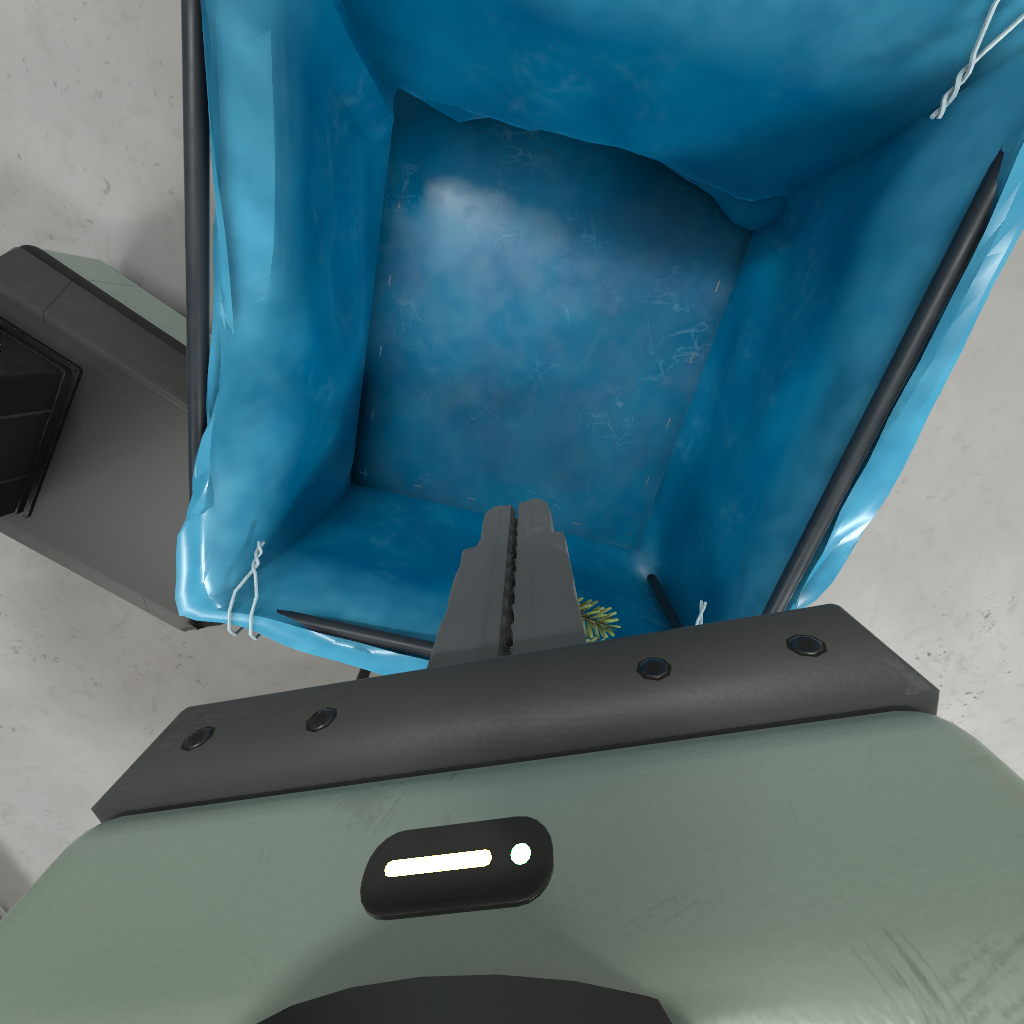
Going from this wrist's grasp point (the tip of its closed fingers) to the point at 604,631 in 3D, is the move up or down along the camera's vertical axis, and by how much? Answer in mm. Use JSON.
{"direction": "down", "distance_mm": 44}

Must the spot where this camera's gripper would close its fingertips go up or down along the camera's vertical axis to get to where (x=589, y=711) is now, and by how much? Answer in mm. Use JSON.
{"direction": "down", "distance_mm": 19}

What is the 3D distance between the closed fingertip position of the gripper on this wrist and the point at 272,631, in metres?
0.260

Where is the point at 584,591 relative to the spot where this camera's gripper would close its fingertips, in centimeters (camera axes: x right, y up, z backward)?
(7.8, -8.3, -33.5)

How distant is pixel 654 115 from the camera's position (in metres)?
0.344

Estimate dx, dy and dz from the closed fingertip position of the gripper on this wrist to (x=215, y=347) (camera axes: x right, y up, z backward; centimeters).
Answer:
(-19.2, 11.2, -10.5)

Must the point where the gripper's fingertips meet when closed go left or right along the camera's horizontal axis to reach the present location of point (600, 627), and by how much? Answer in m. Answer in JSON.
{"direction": "right", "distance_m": 0.033}

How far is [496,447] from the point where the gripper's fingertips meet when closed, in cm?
38.8

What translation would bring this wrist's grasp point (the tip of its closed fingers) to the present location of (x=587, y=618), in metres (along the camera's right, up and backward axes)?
(0.028, -0.037, -0.007)

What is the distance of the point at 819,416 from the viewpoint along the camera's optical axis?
350mm

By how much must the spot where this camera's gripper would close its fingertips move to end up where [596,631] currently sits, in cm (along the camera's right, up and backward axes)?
(3.2, -4.4, -1.0)

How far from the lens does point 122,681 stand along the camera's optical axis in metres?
1.287

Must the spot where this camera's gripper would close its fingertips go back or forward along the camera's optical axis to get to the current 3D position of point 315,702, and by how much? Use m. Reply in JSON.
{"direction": "back", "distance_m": 0.111}

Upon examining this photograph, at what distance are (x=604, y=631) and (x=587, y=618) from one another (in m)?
0.011

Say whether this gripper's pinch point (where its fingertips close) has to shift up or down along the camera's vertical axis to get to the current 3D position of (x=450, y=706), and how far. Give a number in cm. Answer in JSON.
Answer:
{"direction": "down", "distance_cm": 2.1}

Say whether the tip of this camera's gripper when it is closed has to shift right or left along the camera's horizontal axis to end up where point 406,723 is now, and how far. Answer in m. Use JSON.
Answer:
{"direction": "left", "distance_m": 0.019}

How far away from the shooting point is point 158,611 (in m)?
0.876

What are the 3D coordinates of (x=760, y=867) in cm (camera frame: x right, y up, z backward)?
(2.1, -3.1, -3.9)
